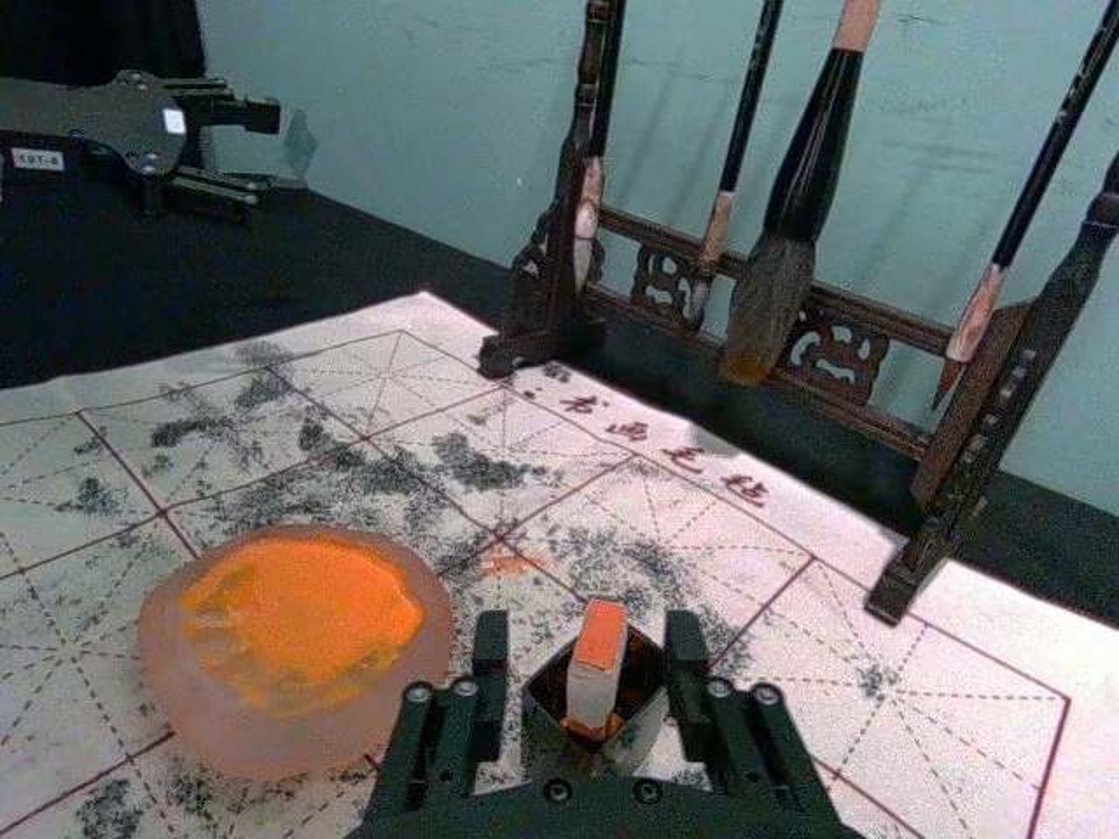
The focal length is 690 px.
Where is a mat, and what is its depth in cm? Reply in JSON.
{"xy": [945, 684], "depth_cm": 25.1}
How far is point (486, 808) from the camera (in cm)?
9.6
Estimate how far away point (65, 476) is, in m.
0.293
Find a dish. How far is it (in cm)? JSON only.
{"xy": [299, 750], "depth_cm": 19.0}
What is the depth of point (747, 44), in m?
0.421
